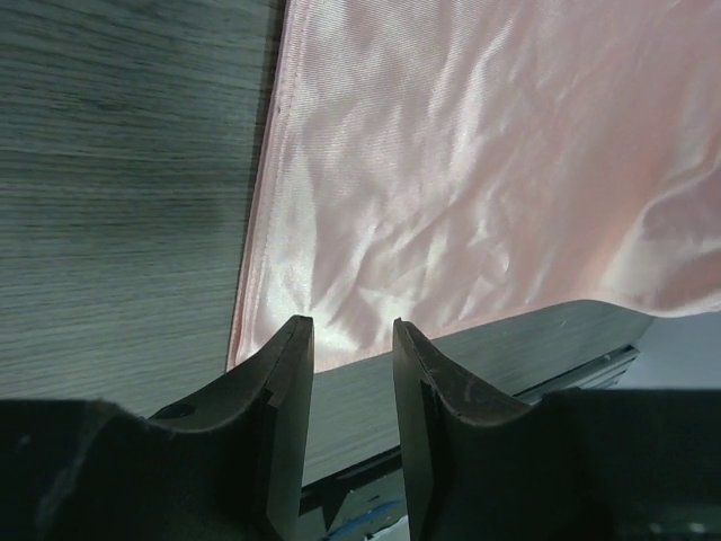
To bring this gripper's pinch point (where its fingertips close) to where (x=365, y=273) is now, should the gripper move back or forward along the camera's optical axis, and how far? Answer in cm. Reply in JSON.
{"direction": "forward", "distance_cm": 7.0}

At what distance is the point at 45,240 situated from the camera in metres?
0.128

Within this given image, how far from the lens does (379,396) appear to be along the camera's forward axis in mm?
301

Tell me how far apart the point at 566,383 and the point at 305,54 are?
0.572 m

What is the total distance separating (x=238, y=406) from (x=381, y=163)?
0.134 meters

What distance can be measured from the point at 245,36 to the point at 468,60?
0.096 meters

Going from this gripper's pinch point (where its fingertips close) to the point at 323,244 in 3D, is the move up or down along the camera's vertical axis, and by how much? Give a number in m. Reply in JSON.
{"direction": "up", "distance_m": 0.031}

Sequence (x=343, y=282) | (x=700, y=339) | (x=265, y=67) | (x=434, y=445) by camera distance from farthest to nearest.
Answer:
(x=700, y=339) > (x=343, y=282) > (x=265, y=67) > (x=434, y=445)

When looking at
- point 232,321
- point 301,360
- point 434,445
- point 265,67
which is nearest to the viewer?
point 434,445

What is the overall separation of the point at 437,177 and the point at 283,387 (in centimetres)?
14.9

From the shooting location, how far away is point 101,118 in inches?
4.70

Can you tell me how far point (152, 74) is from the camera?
0.120 m

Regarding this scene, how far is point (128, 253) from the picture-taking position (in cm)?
14.5

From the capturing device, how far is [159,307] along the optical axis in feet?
0.535

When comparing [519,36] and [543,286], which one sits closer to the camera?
[519,36]

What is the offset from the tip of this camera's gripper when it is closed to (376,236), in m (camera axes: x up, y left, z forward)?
(0.036, -0.010, 0.060)

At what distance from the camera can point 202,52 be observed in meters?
0.124

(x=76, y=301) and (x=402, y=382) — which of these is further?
(x=76, y=301)

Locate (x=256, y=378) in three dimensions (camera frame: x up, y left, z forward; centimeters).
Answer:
(-2.2, 2.2, 9.2)

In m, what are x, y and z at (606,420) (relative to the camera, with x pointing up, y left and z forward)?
(-0.011, -0.018, 0.033)

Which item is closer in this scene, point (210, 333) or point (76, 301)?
point (76, 301)

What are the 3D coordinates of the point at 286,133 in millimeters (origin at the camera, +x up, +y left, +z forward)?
(48, 26, 154)

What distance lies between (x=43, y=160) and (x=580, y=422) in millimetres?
138

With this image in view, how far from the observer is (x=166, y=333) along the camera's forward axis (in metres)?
0.171

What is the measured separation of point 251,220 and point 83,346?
74 mm

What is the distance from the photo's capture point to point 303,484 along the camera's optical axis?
309 mm

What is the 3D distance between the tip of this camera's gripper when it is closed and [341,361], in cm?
10.6
